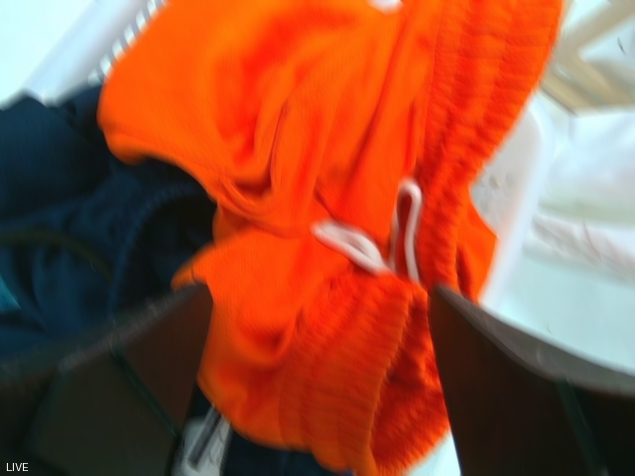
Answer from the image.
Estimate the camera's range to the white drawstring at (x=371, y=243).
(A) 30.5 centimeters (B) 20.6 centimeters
(B) 20.6 centimeters
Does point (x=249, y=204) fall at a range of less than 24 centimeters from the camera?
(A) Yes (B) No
(A) Yes
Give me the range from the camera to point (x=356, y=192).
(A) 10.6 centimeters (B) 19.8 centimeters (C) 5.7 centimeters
(B) 19.8 centimeters
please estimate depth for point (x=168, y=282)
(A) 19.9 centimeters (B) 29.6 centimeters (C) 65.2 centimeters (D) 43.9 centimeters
(A) 19.9 centimeters
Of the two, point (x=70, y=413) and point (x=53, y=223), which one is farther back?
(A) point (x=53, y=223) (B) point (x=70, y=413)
(A) point (x=53, y=223)
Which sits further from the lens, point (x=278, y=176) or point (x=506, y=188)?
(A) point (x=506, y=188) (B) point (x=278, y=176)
(A) point (x=506, y=188)
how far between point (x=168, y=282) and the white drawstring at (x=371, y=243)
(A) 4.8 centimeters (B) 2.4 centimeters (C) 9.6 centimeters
(C) 9.6 centimeters
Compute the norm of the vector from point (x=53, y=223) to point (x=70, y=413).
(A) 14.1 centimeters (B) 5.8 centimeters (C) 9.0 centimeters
(A) 14.1 centimeters
